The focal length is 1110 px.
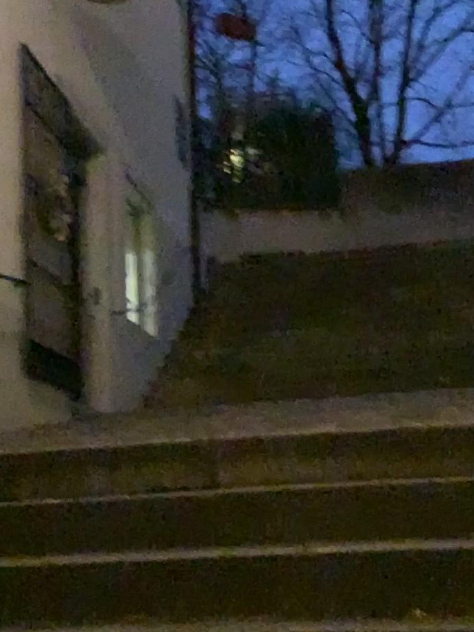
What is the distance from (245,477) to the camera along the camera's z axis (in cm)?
333

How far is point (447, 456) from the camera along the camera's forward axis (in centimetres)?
333

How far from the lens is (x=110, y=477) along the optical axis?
11.1 feet

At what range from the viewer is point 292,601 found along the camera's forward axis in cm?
274
